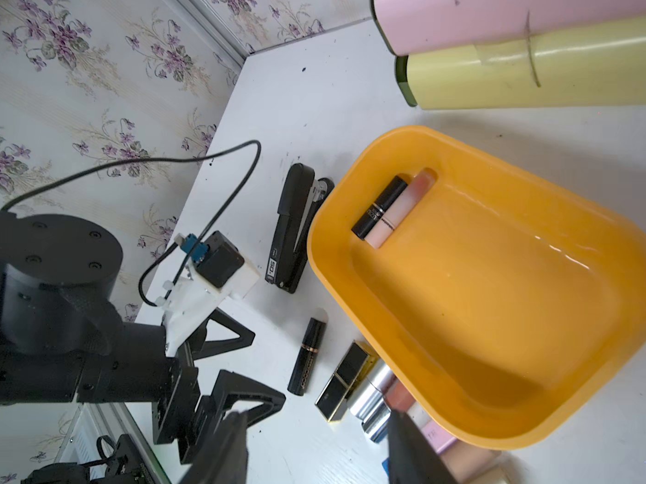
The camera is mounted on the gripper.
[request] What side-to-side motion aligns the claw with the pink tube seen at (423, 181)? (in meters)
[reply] right 0.113 meters
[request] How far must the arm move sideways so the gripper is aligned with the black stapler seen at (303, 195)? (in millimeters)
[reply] left 12 millimeters
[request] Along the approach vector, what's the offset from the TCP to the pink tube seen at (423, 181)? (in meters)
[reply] 0.255 meters
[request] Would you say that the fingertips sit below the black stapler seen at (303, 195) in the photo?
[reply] yes
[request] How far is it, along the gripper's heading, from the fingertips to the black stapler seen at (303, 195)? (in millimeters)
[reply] 313 millimeters
